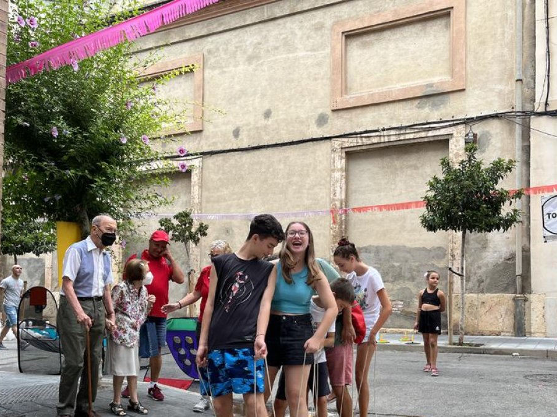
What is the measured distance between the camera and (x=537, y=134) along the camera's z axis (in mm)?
14905

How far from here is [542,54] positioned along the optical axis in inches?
590

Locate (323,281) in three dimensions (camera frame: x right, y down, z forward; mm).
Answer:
(300, 487, 4407)

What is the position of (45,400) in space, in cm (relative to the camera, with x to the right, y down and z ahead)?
(-227, 187, 654)

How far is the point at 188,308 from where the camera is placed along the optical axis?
19.3 m

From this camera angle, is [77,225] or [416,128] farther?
[416,128]

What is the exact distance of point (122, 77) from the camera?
340 inches

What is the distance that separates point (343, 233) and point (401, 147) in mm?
2745

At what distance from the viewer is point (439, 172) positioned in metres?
16.4

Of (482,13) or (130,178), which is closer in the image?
(130,178)

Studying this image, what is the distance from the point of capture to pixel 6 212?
8.50 metres

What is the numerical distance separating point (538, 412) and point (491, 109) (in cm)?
1029

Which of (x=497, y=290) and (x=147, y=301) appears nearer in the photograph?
(x=147, y=301)

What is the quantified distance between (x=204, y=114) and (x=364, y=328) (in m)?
15.9

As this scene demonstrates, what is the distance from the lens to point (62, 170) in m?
7.52

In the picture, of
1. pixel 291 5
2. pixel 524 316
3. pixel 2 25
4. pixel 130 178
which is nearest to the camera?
pixel 2 25

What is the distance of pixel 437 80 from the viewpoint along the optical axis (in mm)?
16413

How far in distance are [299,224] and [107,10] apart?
591 centimetres

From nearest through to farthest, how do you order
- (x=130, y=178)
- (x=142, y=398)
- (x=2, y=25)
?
(x=2, y=25) → (x=142, y=398) → (x=130, y=178)

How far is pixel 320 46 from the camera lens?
18503 mm

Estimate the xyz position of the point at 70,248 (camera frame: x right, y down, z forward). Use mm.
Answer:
(-1781, 344, 5724)

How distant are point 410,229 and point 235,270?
1285cm

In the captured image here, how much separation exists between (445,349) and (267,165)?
832 centimetres
